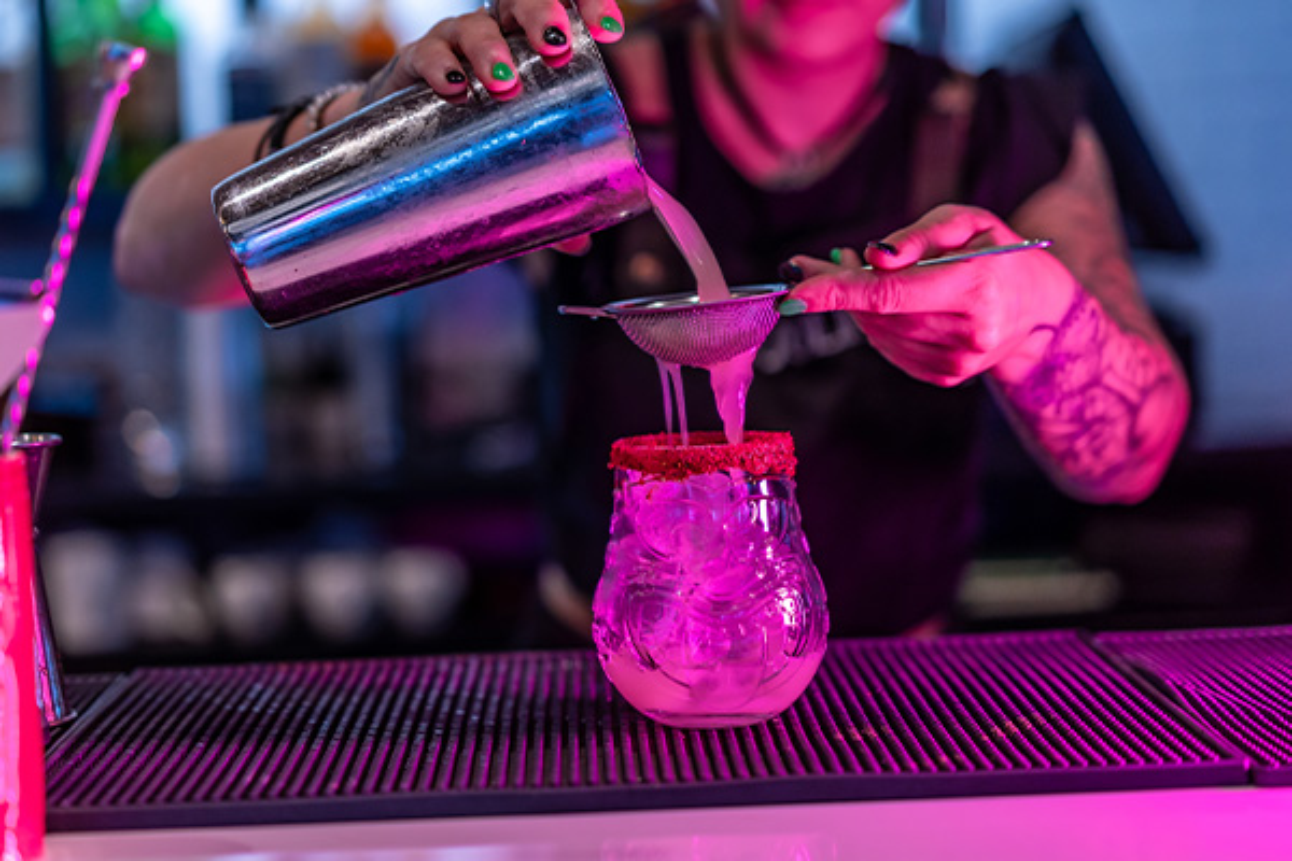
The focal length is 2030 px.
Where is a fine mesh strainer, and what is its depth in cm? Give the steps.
Pixel: (726, 317)
Edge pixels: (563, 313), (1049, 244)
Size in pixels = √((1049 - 563)² + (313 - 244)²) = 491 px
Physical size ≈ 21.4 cm
Distance from the camera = focal length · physical size / size in pixels = 2030 · 21.4 / 491 = 88.5 cm
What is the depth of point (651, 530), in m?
0.85
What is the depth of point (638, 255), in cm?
127.3
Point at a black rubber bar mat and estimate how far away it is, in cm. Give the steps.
Pixel: (608, 745)
Edge pixels: (48, 763), (1237, 754)
Size in pixels = √((1237 - 48)² + (763 - 754)²) = 1189 px
Physical size ≈ 49.4 cm
Distance from the camera = focal length · physical size / size in pixels = 2030 · 49.4 / 1189 = 84.3 cm
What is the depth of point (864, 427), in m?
1.30
